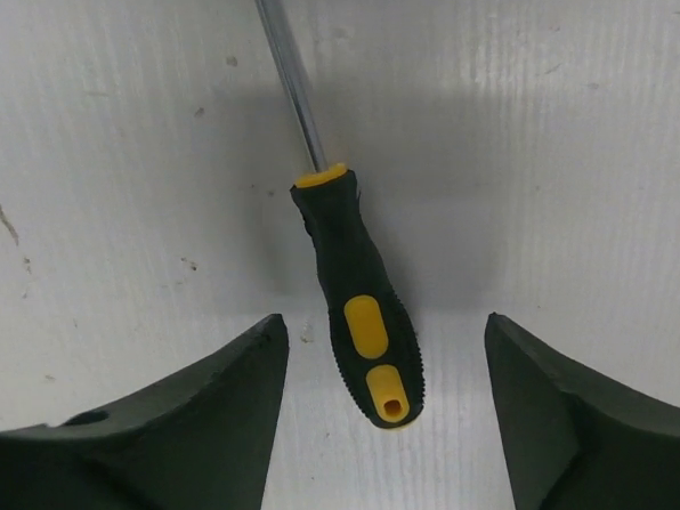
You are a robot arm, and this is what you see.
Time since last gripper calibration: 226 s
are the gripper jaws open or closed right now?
The gripper jaws are open.
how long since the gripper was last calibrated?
It was last calibrated 226 s ago.
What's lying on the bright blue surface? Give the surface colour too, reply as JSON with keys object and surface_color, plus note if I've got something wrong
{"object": "screwdriver", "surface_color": "light grey", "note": "The surface is not bright blue"}
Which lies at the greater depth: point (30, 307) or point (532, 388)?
Point (30, 307)
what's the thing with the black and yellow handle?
A screwdriver
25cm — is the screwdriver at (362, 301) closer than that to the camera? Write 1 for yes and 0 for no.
1
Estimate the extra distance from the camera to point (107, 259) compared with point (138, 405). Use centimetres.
7.7cm
